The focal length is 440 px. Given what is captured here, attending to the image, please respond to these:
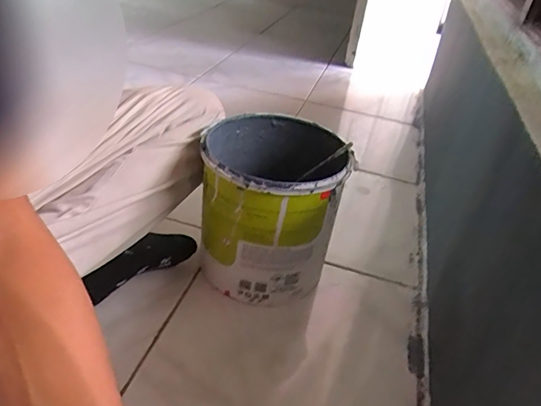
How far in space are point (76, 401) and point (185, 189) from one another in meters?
0.328

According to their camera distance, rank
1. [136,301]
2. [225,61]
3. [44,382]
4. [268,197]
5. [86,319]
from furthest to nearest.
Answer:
[225,61] → [136,301] → [268,197] → [86,319] → [44,382]

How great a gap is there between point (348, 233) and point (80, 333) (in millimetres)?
517

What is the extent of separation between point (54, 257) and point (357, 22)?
128.6 cm

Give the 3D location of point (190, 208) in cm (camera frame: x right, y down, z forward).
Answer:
(-12.2, 0.9, 68.2)

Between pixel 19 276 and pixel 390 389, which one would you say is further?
pixel 390 389

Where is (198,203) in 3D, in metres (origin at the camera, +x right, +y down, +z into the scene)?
(-0.110, 0.001, 0.675)

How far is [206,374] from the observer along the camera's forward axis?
0.488m

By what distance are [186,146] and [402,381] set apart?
1.252 feet

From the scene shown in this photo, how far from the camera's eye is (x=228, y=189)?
0.494 metres

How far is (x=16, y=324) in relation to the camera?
28.0cm

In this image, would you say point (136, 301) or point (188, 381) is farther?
point (136, 301)

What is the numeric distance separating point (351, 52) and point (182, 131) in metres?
1.067

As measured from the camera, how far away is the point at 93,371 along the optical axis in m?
0.281

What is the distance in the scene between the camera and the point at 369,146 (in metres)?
1.213

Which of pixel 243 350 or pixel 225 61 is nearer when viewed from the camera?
pixel 243 350

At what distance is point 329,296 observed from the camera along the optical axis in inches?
23.87

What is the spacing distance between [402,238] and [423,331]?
20.3 centimetres

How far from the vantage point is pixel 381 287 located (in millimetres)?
640

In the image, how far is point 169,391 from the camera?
0.461 metres

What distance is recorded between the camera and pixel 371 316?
1.936 ft

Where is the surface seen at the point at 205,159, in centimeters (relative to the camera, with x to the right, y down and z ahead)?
(-7.4, -5.0, 50.7)

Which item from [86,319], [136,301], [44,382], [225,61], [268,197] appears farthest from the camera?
[225,61]
